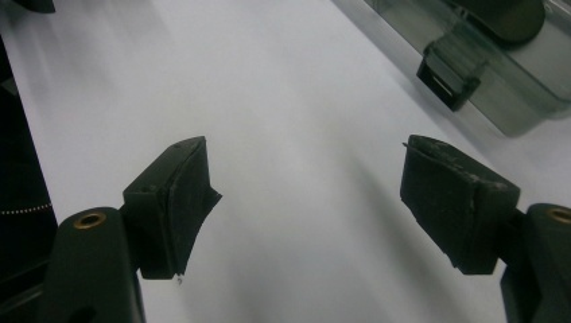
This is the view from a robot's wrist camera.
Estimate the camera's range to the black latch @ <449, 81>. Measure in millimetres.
About 123 millimetres.
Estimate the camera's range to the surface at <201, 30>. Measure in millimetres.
About 198 millimetres.
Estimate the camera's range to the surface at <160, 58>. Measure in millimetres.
About 202 millimetres.
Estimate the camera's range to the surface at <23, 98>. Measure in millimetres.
About 230 millimetres.
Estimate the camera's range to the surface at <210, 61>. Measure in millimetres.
About 189 millimetres.
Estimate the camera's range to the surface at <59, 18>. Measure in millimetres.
About 246 millimetres.
